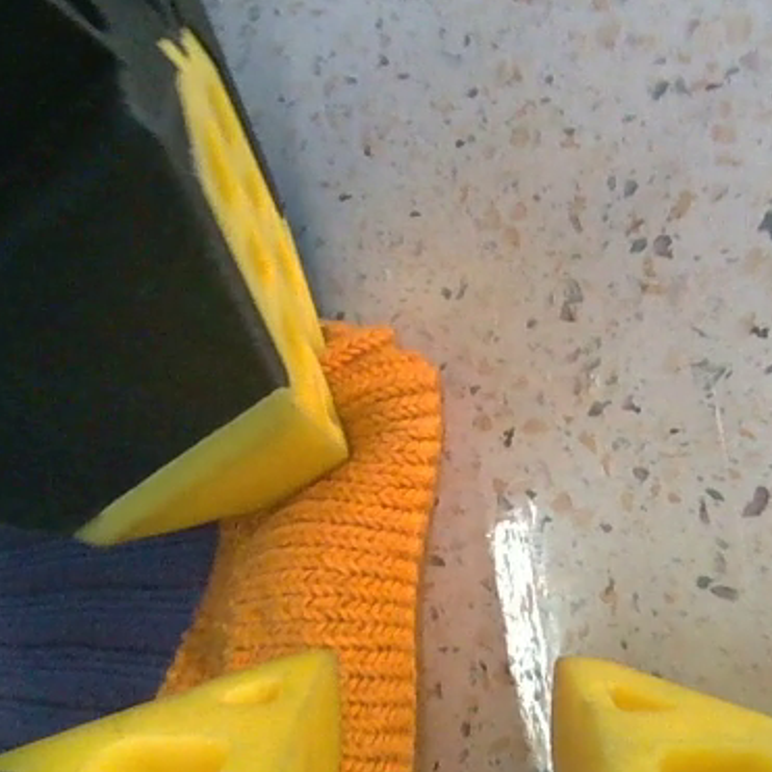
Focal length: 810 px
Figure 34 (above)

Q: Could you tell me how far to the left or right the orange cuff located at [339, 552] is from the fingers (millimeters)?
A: Something like 14 mm left.
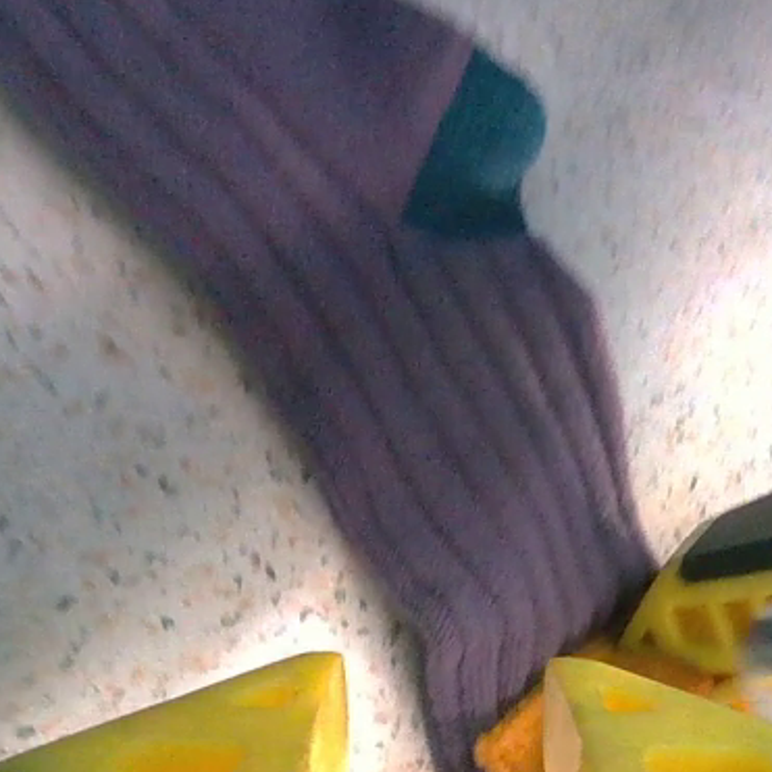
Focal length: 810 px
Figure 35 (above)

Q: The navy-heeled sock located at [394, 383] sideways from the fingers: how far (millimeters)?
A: 11 mm left, roughly.
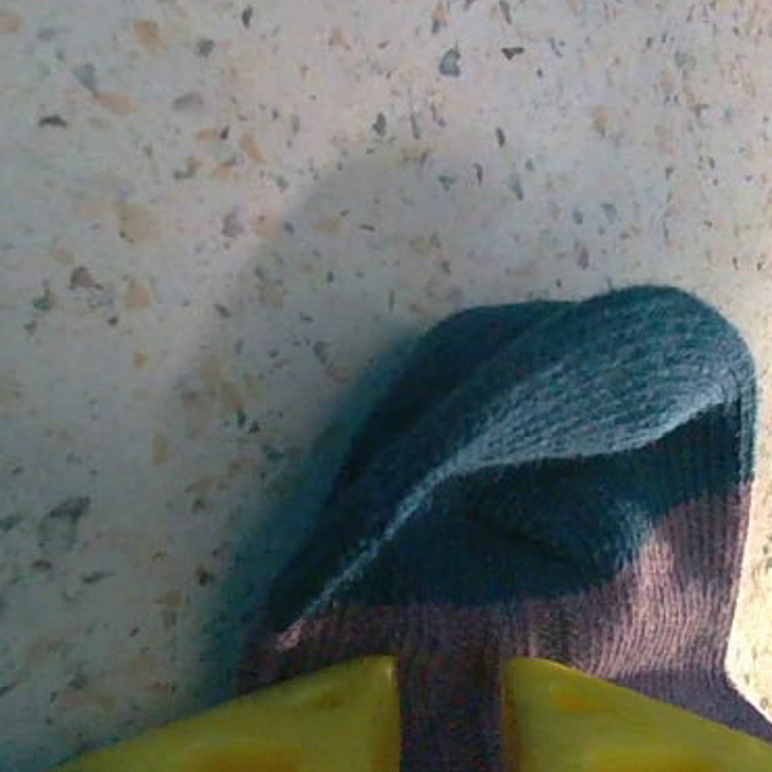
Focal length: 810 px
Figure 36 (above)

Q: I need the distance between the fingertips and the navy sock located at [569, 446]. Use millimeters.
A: About 35 mm.
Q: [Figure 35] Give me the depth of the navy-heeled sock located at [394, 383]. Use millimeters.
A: The depth is 170 mm.
